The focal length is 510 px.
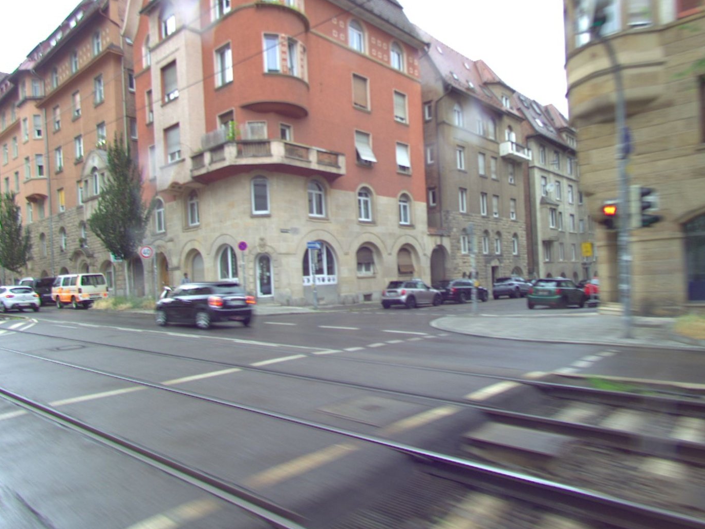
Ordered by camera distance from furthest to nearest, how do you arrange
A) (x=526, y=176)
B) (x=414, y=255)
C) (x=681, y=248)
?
(x=526, y=176), (x=414, y=255), (x=681, y=248)

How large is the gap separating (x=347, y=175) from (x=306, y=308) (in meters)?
8.35

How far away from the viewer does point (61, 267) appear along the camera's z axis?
137 ft

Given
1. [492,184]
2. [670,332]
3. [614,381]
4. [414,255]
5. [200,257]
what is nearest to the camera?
[670,332]

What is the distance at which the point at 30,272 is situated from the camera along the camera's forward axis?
46409 millimetres

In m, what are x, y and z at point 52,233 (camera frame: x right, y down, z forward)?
(-25.43, -2.51, 43.23)

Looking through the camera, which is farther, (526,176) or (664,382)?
(526,176)

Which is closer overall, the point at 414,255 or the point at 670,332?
the point at 670,332

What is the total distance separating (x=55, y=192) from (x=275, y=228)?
88.8 feet

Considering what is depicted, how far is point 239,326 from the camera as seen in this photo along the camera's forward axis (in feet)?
47.0

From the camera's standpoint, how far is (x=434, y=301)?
27475 millimetres

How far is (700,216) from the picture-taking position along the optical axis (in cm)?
1352

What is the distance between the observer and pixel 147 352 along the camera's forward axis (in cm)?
1078

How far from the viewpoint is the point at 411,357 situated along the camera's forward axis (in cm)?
924

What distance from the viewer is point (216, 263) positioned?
27.7 metres

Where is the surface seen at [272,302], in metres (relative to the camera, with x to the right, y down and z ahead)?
(-2.40, 1.11, 15.21)

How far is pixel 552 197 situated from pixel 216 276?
40.6 meters

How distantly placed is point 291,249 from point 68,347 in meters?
15.0

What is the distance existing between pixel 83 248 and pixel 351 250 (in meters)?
23.2

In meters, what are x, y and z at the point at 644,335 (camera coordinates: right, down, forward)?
(6.26, 1.49, 10.95)

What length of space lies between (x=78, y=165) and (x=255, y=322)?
3206 centimetres

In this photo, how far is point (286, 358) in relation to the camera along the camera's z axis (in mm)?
9207

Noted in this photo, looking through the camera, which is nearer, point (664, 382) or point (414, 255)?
point (664, 382)
